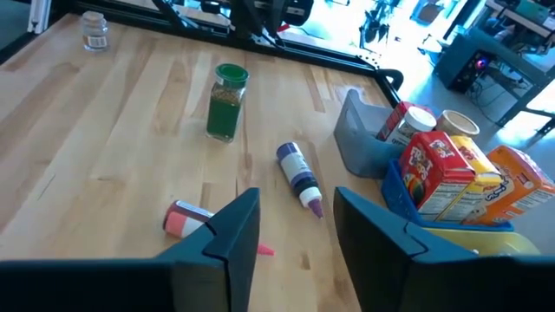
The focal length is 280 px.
> Suppose this photo were printed on window glass so it reads correctly from indoors. Seen from indoors, is the green-capped spice jar to the left or right of the lid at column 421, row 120?
left
> Suppose the green-capped spice jar gets carried past the lid to its far side. Would it go right or left across the image?
right
> Would someone who claims the yellow bin at column 492, row 243 lies left of the image centre be mistaken?
yes
